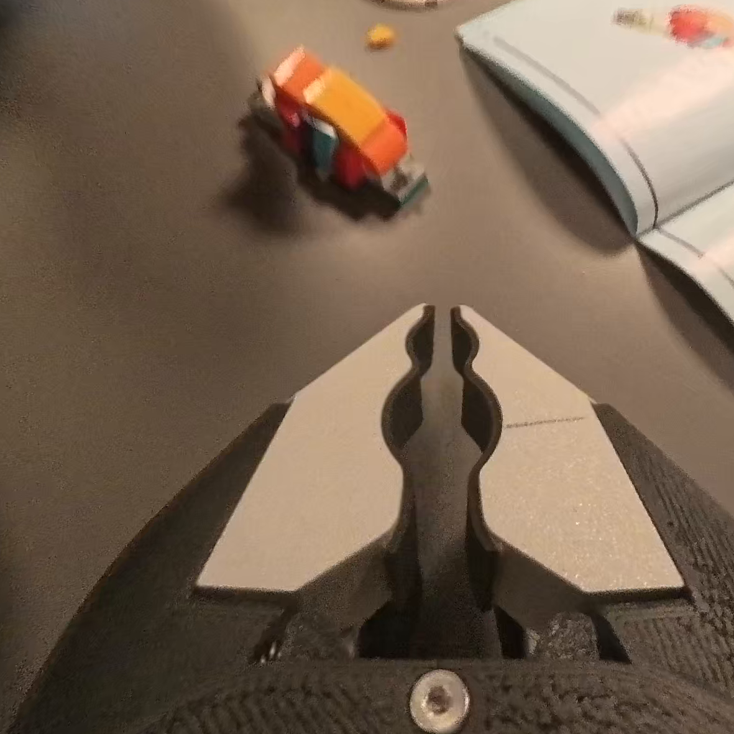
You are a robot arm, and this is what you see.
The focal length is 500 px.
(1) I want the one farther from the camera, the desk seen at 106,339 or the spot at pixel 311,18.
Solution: The spot at pixel 311,18
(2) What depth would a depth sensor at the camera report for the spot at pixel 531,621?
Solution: Roughly 70 millimeters
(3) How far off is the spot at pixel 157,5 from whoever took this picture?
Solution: Roughly 246 millimeters
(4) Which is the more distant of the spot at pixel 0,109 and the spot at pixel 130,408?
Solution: The spot at pixel 0,109
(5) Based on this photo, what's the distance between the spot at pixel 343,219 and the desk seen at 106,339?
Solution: Roughly 92 millimeters
